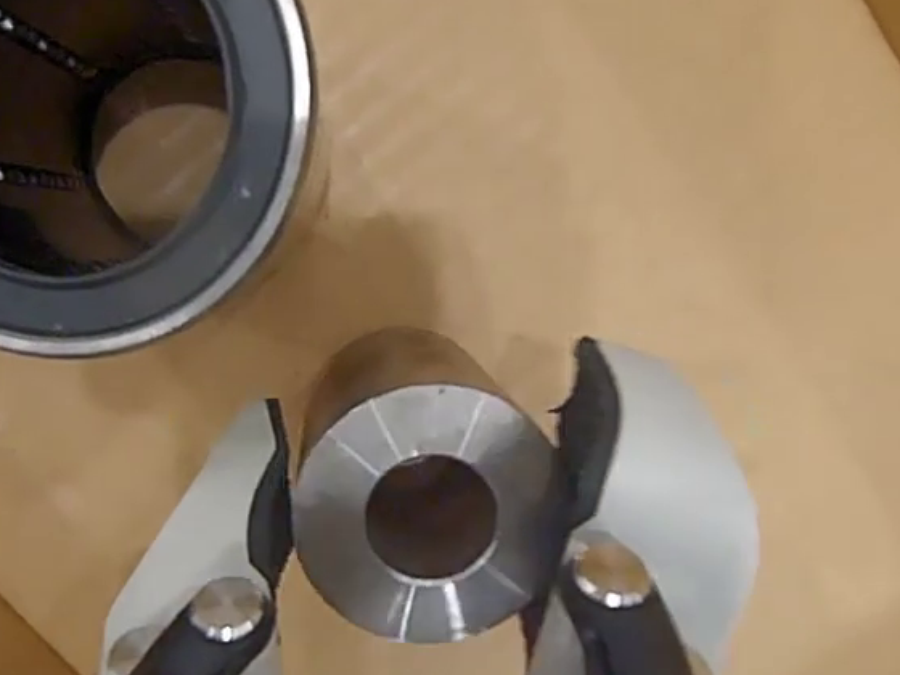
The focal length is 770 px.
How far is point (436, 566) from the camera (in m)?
0.103
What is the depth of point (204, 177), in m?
0.135
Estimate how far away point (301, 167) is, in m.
0.073
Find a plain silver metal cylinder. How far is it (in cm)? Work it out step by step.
Location: (423, 474)
Endpoints: (294, 487), (550, 483)
Size in pixels = sqrt((550 - 294)^2 + (487 - 483)^2) = 256 px
Physical size ≈ 3.4 cm
Depth = focal length * physical size / size in pixels = 770 * 3.4 / 256 = 10.2 cm
